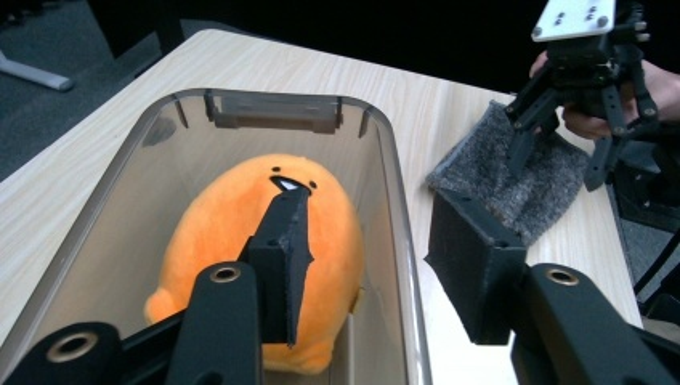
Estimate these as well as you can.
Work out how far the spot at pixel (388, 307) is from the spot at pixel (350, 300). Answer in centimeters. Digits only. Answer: 7
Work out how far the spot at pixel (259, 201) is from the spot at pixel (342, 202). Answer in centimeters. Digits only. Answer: 6
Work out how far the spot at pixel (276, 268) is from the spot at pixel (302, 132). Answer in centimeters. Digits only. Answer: 20
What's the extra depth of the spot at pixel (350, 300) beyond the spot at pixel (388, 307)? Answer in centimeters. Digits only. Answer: 6
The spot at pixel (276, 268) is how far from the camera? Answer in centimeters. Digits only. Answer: 7
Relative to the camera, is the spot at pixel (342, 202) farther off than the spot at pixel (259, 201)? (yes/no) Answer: yes
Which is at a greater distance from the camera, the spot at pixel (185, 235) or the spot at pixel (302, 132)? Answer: spot at pixel (302, 132)
